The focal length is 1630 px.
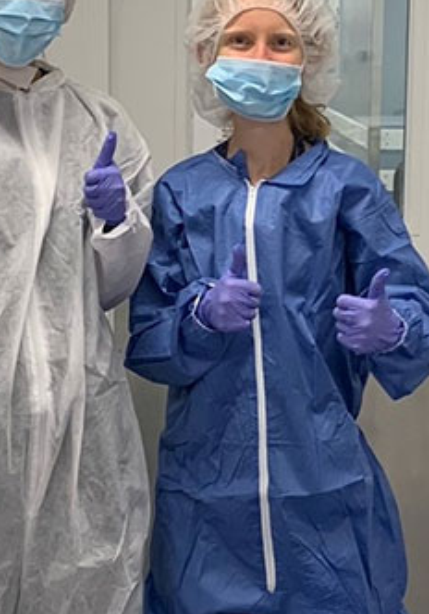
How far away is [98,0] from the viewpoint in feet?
11.2

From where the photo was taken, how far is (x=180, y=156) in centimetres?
348

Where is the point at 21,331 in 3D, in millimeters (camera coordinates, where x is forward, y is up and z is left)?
(2008, -31, 239)

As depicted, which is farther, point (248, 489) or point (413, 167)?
point (413, 167)

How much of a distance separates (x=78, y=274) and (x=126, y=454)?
0.81 feet

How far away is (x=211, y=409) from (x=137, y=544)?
202 mm

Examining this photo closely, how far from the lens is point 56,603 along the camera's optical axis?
206 centimetres

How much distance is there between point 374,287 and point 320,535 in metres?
0.33

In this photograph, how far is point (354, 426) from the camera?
6.94 feet

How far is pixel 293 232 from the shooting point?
82.8 inches

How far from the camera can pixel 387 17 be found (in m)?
3.50

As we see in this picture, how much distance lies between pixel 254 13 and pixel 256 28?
2 centimetres

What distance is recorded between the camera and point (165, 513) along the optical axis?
2140 millimetres

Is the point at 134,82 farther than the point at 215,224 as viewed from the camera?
Yes

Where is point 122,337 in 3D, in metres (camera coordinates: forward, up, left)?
(3.42, -0.06, 0.19)

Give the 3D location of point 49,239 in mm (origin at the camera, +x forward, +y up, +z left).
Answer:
(2043, 84, 207)

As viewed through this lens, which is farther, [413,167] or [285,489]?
[413,167]

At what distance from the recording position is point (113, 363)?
2105mm

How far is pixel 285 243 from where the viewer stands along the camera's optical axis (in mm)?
2102

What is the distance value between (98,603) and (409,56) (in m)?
1.76

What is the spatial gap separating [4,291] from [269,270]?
1.11 feet
